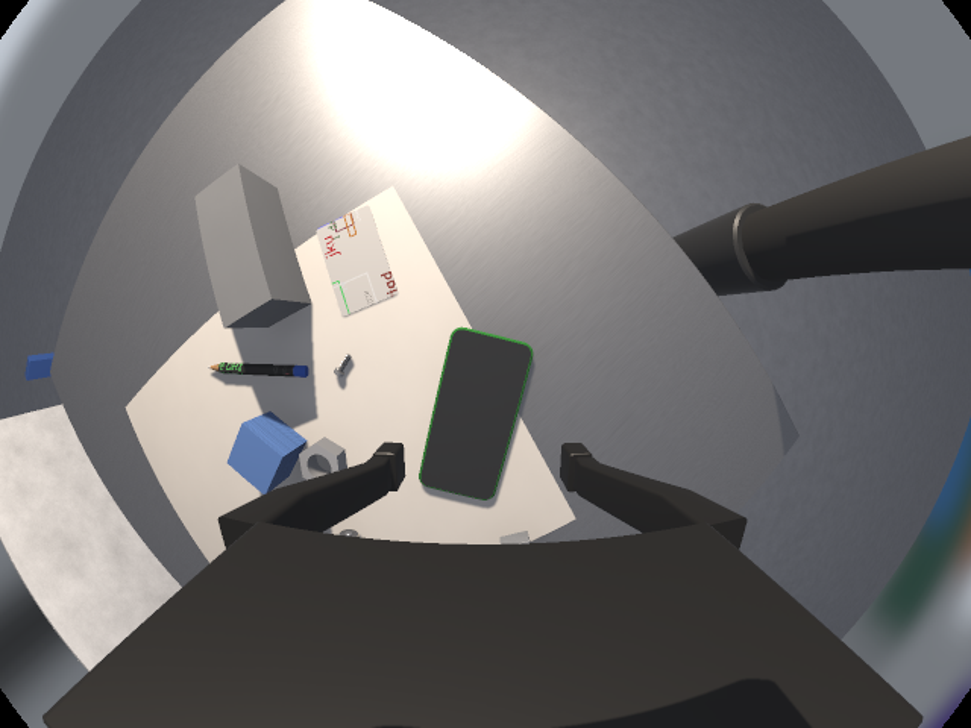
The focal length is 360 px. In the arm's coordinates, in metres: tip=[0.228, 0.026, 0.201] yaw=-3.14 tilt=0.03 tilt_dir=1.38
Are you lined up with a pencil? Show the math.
Pencil: pixel (261, 369)
Where the gripper would land: (483, 394)
Error right in the image ≈ -0.204 m
Error up in the image ≈ 0.019 m
Image right, in the arm's axes = (cos(yaw), sin(yaw)) = (cos(-3.14), sin(-3.14)) = (-1.000, -0.002)
Image up, in the arm's axes = (-sin(yaw), cos(yaw)) = (0.002, -1.000)
Move = error right × image right + error up × image up = -0.204 × (-1.000, -0.002) + 0.019 × (0.002, -1.000) = (0.204, -0.019) m
Target = tip + move = (0.228, 0.026) + (0.204, -0.019) = (0.432, 0.007) m
Distance to move = √(0.204² + (-0.019)²) = 0.205 m
Lined up (within 0.02 m)? 0.205 ≥ 0.02, so no
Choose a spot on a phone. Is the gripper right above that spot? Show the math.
Phone: pixel (474, 413)
Where the gripper would land: (483, 394)
Error right in the image ≈ -0.008 m
Error up in the image ≈ -0.015 m
Image right, in the arm's axes = (cos(yaw), sin(yaw)) = (cos(-3.14), sin(-3.14)) = (-1.000, -0.002)
Image up, in the arm's axes = (-sin(yaw), cos(yaw)) = (0.002, -1.000)
Move = error right × image right + error up × image up = -0.008 × (-1.000, -0.002) + (-0.015) × (0.002, -1.000) = (0.008, 0.015) m
Target = tip + move = (0.228, 0.026) + (0.008, 0.015) = (0.236, 0.041) m
Distance to move = √(0.008² + 0.015²) = 0.017 m
Lined up (within 0.02 m)? 0.017 < 0.02, so yes
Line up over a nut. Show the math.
Nut: pixel (325, 449)
Where the gripper would land: (483, 394)
Error right in the image ≈ -0.136 m
Error up in the image ≈ -0.049 m
Image right, in the arm's axes = (cos(yaw), sin(yaw)) = (cos(-3.14), sin(-3.14)) = (-1.000, -0.002)
Image up, in the arm's axes = (-sin(yaw), cos(yaw)) = (0.002, -1.000)
Move = error right × image right + error up × image up = -0.136 × (-1.000, -0.002) + (-0.049) × (0.002, -1.000) = (0.136, 0.049) m
Target = tip + move = (0.228, 0.026) + (0.136, 0.049) = (0.364, 0.075) m
Distance to move = √(0.136² + 0.049²) = 0.145 m
Already lined up (within 0.02 m)? 0.145 ≥ 0.02, so no
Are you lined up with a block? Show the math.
Block: pixel (266, 451)
Where the gripper would land: (483, 394)
Error right in the image ≈ -0.181 m
Error up in the image ≈ -0.045 m
Image right, in the arm's axes = (cos(yaw), sin(yaw)) = (cos(-3.14), sin(-3.14)) = (-1.000, -0.002)
Image up, in the arm's axes = (-sin(yaw), cos(yaw)) = (0.002, -1.000)
Move = error right × image right + error up × image up = -0.181 × (-1.000, -0.002) + (-0.045) × (0.002, -1.000) = (0.181, 0.045) m
Target = tip + move = (0.228, 0.026) + (0.181, 0.045) = (0.409, 0.071) m
Distance to move = √(0.181² + 0.045²) = 0.187 m
Lined up (within 0.02 m)? 0.187 ≥ 0.02, so no
